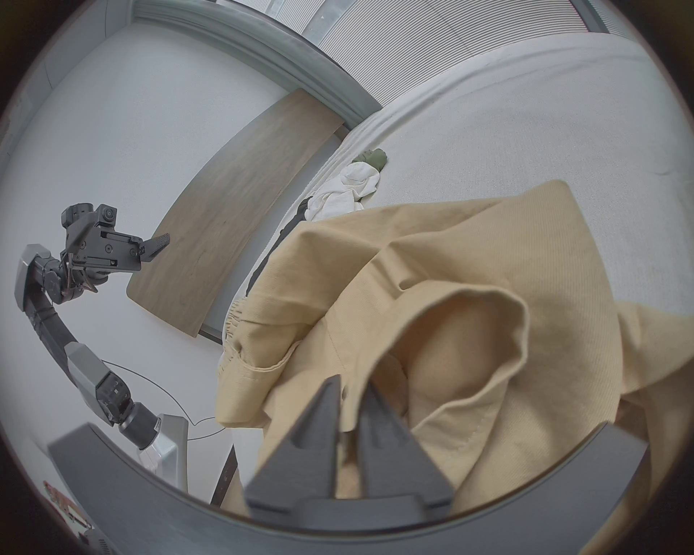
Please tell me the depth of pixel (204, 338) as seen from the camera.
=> The camera is 75.5 centimeters from pixel (204, 338).
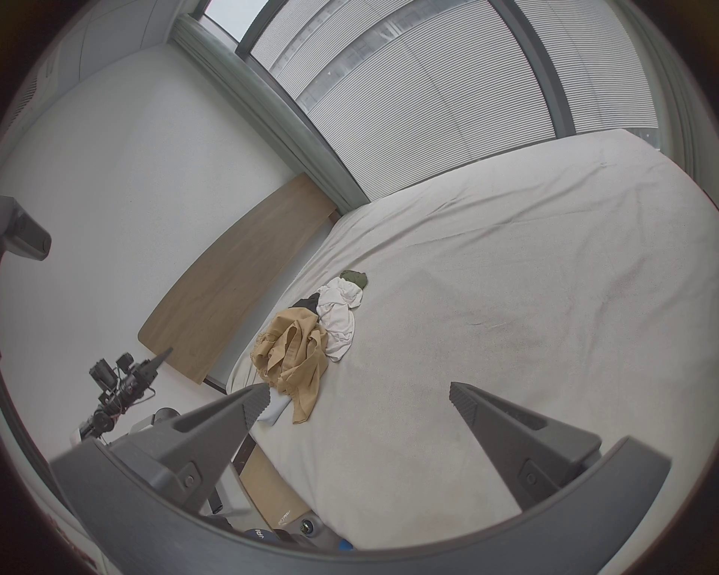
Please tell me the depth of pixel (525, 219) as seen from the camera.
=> The camera is 39.7 centimeters from pixel (525, 219).
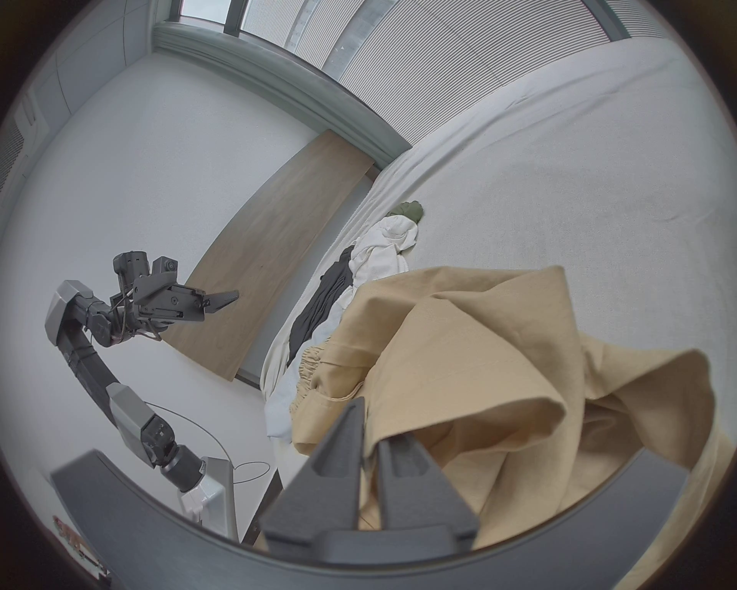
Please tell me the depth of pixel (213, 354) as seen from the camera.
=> The camera is 70.0 centimeters from pixel (213, 354).
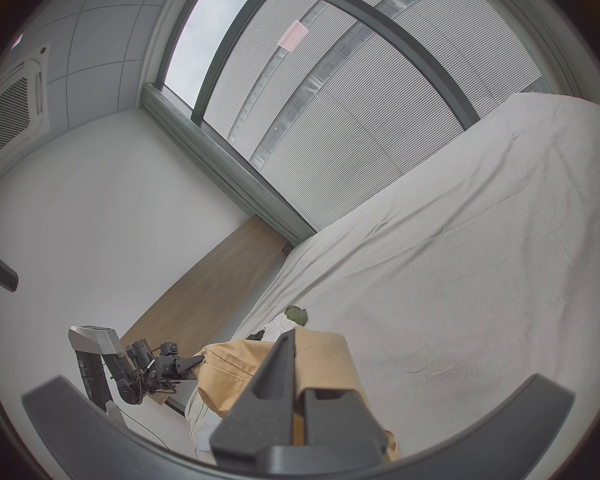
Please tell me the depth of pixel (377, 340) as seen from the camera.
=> The camera is 29.5 centimeters from pixel (377, 340).
